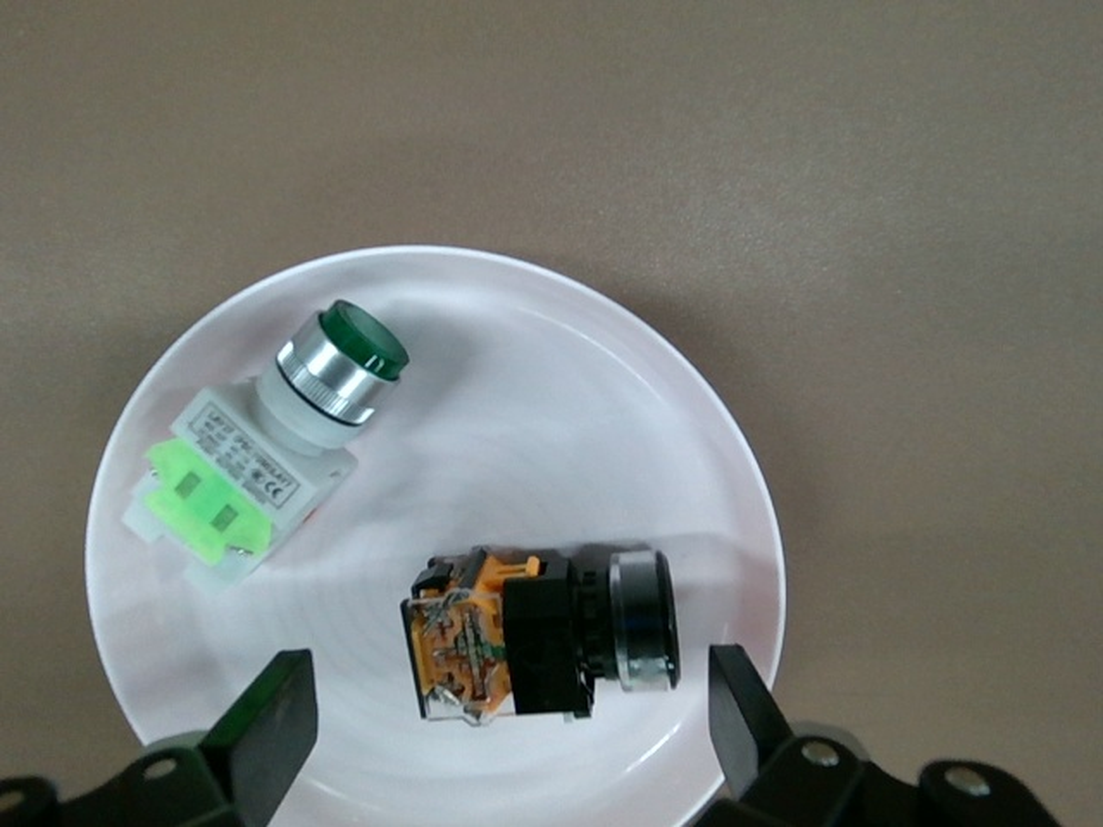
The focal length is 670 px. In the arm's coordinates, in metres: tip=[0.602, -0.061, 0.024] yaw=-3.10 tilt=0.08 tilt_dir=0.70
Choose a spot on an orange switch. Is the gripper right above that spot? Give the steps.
Orange switch: pixel (536, 631)
Where the gripper would land: (511, 658)
Gap right in the picture ~ 0.007 m
Gap up in the picture ~ 0.007 m
Picture right, in the arm's axes = (cos(yaw), sin(yaw)) = (cos(-3.10), sin(-3.10)) = (-0.999, -0.042)
Picture up, in the arm's axes = (-sin(yaw), cos(yaw)) = (0.042, -0.999)
Move = gap right * picture right + gap up * picture up = 0.007 * (-0.999, -0.042) + 0.007 * (0.042, -0.999) = (-0.007, -0.007) m
Goal = tip + move = (0.602, -0.061) + (-0.007, -0.007) = (0.595, -0.068) m
Length of the move = sqrt((-0.007)**2 + (-0.007)**2) = 0.010 m
Lined up (within 0.02 m)? 0.010 < 0.02, so yes
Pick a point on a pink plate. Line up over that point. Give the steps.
Pink plate: pixel (724, 447)
Where the gripper would land: (511, 658)
Gap right in the picture ~ 0.054 m
Gap up in the picture ~ 0.049 m
Picture right, in the arm's axes = (cos(yaw), sin(yaw)) = (cos(-3.10), sin(-3.10)) = (-0.999, -0.042)
Picture up, in the arm's axes = (-sin(yaw), cos(yaw)) = (0.042, -0.999)
Move = gap right * picture right + gap up * picture up = 0.054 * (-0.999, -0.042) + 0.049 * (0.042, -0.999) = (-0.052, -0.051) m
Goal = tip + move = (0.602, -0.061) + (-0.052, -0.051) = (0.550, -0.112) m
Length of the move = sqrt((-0.052)**2 + (-0.051)**2) = 0.073 m
Lined up before moving (within 0.02 m)? 0.073 >= 0.02, so no
